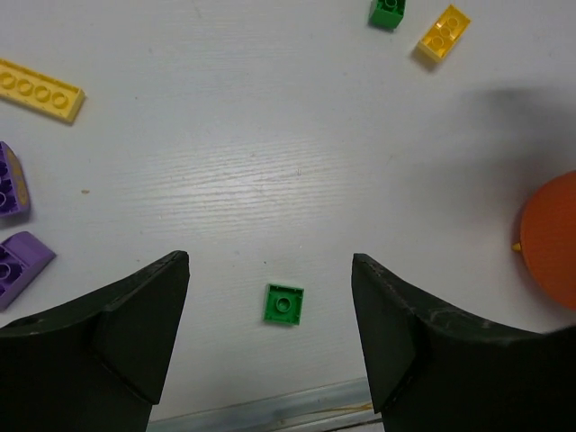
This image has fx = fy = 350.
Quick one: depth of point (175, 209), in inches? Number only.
13.0
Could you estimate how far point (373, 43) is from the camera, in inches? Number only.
15.1
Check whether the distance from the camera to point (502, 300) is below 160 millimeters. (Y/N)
N
